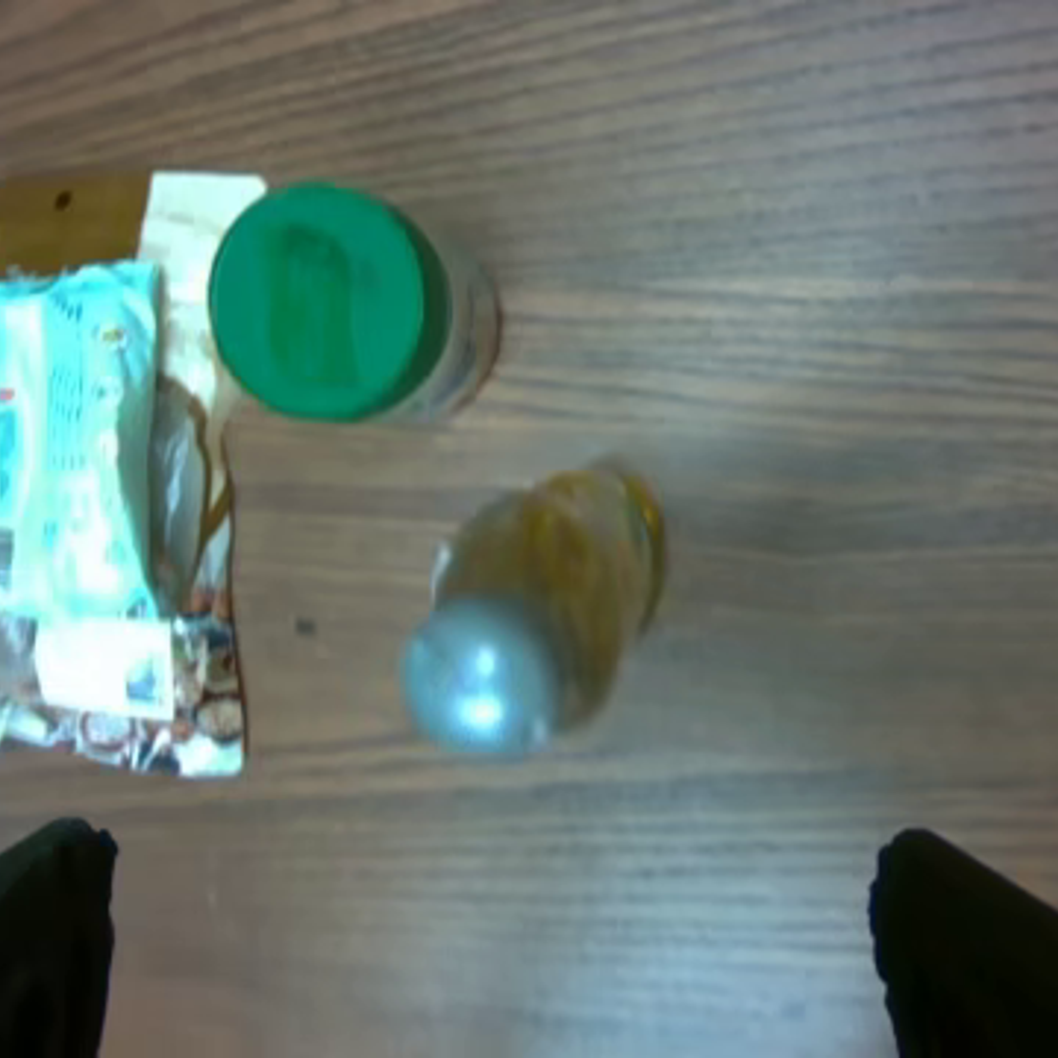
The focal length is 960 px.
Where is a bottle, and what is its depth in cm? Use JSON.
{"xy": [351, 298], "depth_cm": 26.0}
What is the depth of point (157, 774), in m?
0.392
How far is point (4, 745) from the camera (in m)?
0.409
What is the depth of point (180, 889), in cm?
39.6
